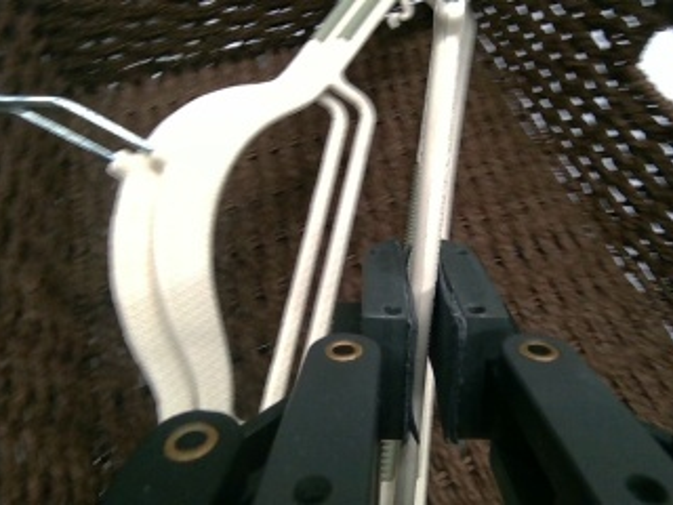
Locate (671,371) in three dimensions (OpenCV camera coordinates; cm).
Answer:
(15.2, 5.4, 19.6)

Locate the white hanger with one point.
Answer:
(175, 240)

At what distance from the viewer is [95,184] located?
24.2cm

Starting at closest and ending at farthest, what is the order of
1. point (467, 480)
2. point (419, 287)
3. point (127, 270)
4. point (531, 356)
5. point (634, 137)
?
point (531, 356), point (419, 287), point (127, 270), point (467, 480), point (634, 137)

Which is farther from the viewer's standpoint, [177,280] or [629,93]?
[629,93]

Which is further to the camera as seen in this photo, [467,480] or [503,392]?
[467,480]

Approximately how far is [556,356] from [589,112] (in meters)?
0.200

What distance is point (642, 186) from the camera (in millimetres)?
202

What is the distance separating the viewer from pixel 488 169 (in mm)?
248

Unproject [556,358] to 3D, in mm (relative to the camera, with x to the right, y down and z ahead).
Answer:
(33, 16, 66)

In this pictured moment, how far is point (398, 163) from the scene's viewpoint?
250mm

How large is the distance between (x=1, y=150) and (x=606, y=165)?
26.1 centimetres

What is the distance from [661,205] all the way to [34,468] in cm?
25.7

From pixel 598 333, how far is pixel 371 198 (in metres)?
0.128

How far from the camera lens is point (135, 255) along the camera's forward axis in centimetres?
14.2

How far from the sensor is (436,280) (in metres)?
0.091

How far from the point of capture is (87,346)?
0.203 meters

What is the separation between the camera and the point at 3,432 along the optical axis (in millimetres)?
133
